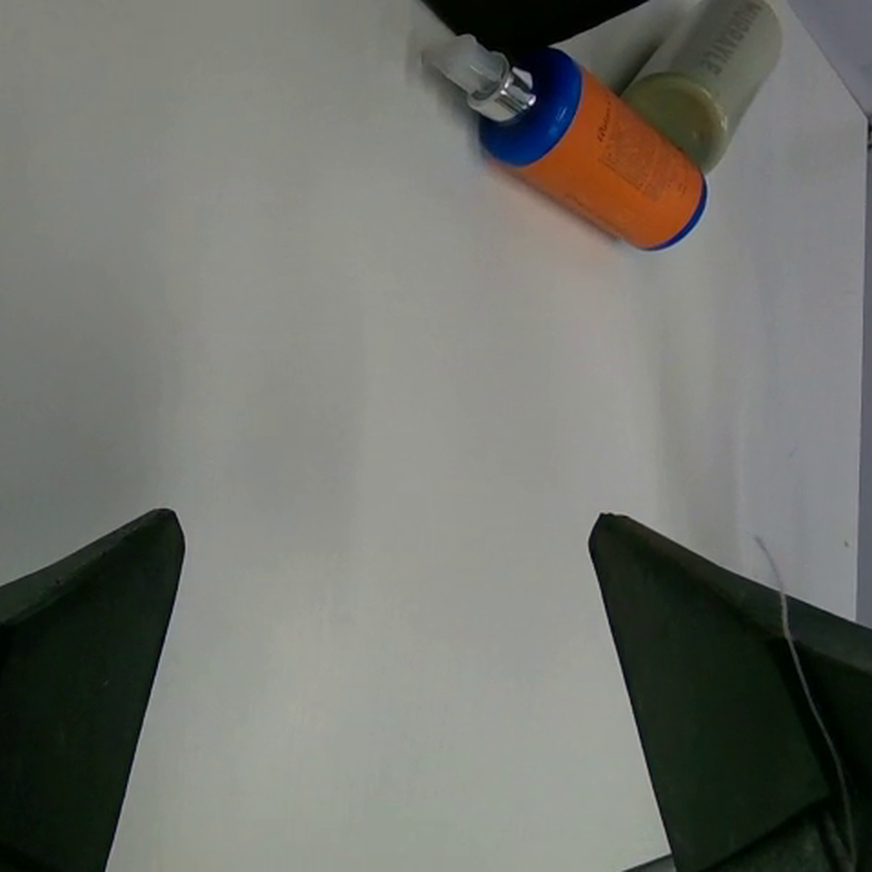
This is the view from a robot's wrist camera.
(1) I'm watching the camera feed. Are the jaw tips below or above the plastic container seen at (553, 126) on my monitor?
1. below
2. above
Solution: 1.
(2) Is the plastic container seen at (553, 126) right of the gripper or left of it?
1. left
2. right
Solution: 2.
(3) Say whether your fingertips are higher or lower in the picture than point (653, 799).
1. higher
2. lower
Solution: 1.
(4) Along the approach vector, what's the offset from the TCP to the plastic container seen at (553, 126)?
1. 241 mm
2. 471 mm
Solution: 1.
